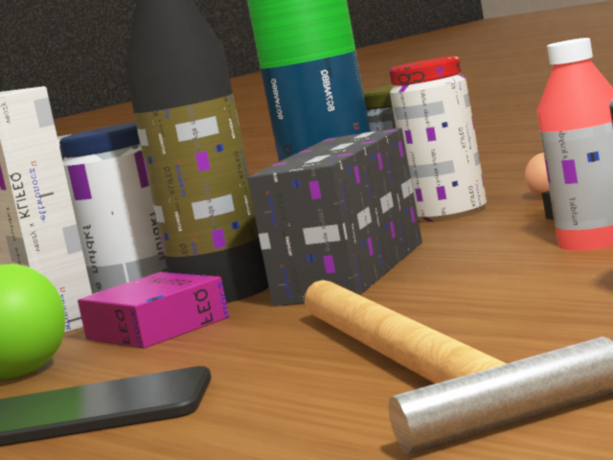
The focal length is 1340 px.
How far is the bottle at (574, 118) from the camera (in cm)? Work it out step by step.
Real size ≈ 14.8 cm
Opposite edges: (574, 39), (574, 249)
Size in pixels = 249 − 39 = 210 px
Depth = focal length × real size ÷ size in pixels = 1340 × 14.8 ÷ 210 = 94.4 cm
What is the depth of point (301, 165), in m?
0.948
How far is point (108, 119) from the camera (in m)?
3.410
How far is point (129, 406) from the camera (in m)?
0.744
